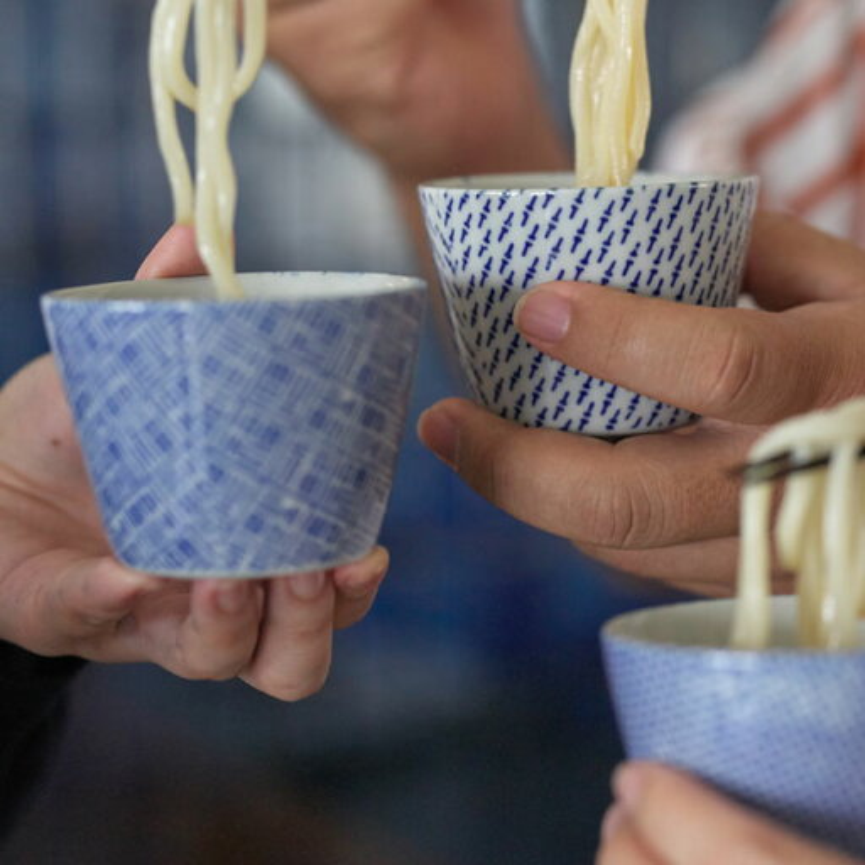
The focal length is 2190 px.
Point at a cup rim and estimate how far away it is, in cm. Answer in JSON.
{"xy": [250, 284], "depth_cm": 51.2}
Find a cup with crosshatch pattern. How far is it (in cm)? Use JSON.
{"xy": [239, 416], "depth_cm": 45.4}
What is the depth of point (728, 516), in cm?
56.3
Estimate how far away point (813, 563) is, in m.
0.448
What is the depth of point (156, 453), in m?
0.460
